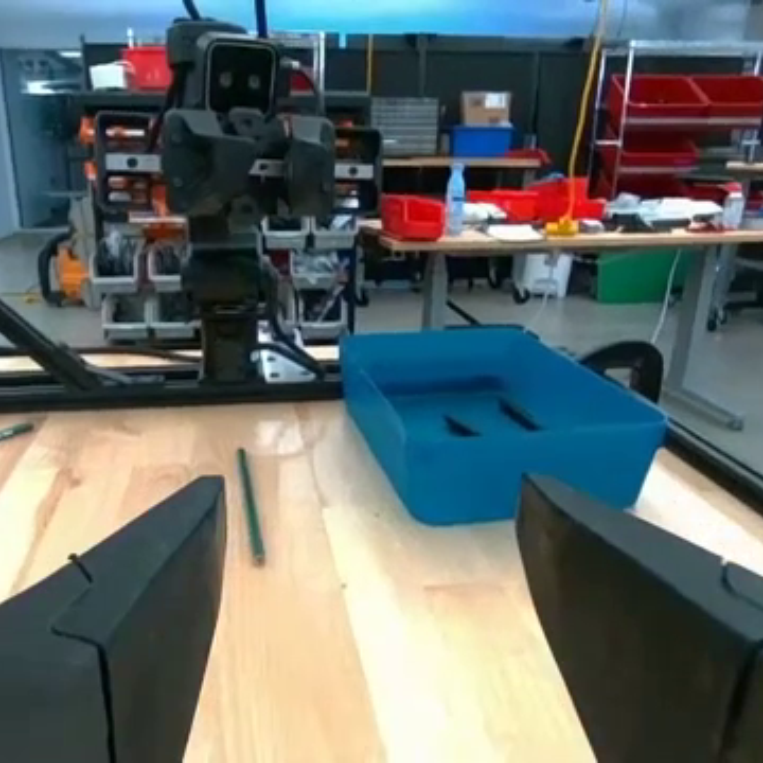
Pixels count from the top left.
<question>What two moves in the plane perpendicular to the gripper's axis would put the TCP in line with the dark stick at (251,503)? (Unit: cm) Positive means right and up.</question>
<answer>-5.0, -19.5</answer>
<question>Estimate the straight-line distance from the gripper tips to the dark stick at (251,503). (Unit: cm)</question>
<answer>38.9</answer>
